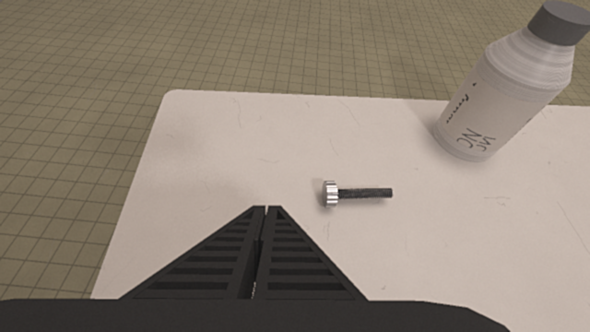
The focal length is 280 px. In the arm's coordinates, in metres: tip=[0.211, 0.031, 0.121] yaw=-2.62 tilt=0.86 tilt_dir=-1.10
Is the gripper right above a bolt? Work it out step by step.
Bolt: pixel (333, 194)
Spot straight below the gripper: (267, 266)
Error right in the picture ≈ 0.042 m
Error up in the picture ≈ 0.045 m
Picture right, in the arm's axes = (cos(yaw), sin(yaw)) = (cos(-2.62), sin(-2.62)) = (-0.867, -0.498)
Picture up, in the arm's axes = (-sin(yaw), cos(yaw)) = (0.498, -0.867)
Move = error right × picture right + error up × picture up = 0.042 × (-0.867, -0.498) + 0.045 × (0.498, -0.867) = (-0.014, -0.060) m
Goal = tip + move = (0.211, 0.031) + (-0.014, -0.060) = (0.197, -0.029) m
Length of the move = √((-0.014)² + (-0.060)²) = 0.062 m
Lined up (within 0.02 m)? 0.062 ≥ 0.02, so no
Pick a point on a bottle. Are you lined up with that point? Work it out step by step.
Bottle: pixel (512, 82)
Spot straight below the gripper: (267, 266)
Error right in the picture ≈ 0.154 m
Error up in the picture ≈ 0.101 m
Picture right, in the arm's axes = (cos(yaw), sin(yaw)) = (cos(-2.62), sin(-2.62)) = (-0.867, -0.498)
Picture up, in the arm's axes = (-sin(yaw), cos(yaw)) = (0.498, -0.867)
Move = error right × picture right + error up × picture up = 0.154 × (-0.867, -0.498) + 0.101 × (0.498, -0.867) = (-0.083, -0.164) m
Goal = tip + move = (0.211, 0.031) + (-0.083, -0.164) = (0.128, -0.133) m
Length of the move = √((-0.083)² + (-0.164)²) = 0.184 m
Lined up (within 0.02 m)? 0.184 ≥ 0.02, so no
